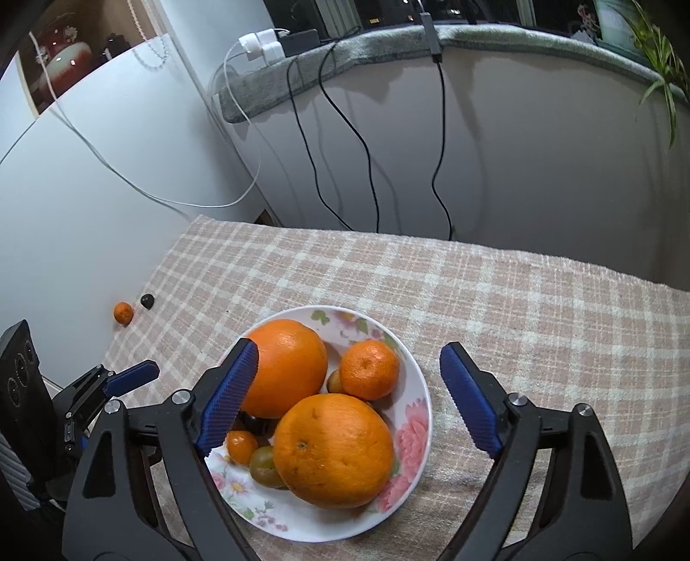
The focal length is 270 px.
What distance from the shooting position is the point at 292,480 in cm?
11.5

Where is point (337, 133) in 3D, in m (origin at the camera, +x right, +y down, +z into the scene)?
(-0.016, -0.247, 0.417)

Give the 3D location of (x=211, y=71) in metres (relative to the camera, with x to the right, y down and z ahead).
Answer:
(-0.303, -0.454, 0.405)

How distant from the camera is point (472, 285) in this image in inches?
8.88

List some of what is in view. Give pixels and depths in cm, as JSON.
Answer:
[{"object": "small orange fruit", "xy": [122, 311], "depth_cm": 35.3}, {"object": "greenish fruit", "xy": [262, 464], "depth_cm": 14.7}, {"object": "flowered white plate", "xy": [413, 430], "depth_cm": 14.4}, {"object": "mandarin", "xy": [368, 376], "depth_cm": 15.2}]

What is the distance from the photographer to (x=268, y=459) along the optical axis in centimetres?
14.9

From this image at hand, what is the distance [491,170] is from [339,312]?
0.330 metres

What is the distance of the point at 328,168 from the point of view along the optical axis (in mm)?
494

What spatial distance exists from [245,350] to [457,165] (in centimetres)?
40.3

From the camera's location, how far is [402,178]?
0.440 m

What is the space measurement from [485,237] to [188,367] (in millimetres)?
528

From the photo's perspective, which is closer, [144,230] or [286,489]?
[286,489]

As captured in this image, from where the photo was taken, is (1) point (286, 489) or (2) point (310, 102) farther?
(2) point (310, 102)

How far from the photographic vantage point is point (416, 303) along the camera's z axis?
0.766 ft

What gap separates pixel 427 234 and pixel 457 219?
0.081 m

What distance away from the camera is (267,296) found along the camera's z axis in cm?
29.4

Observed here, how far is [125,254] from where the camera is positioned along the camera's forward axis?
0.375 metres

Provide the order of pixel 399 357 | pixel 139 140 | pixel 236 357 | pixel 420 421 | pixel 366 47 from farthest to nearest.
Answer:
pixel 139 140 → pixel 366 47 → pixel 399 357 → pixel 420 421 → pixel 236 357
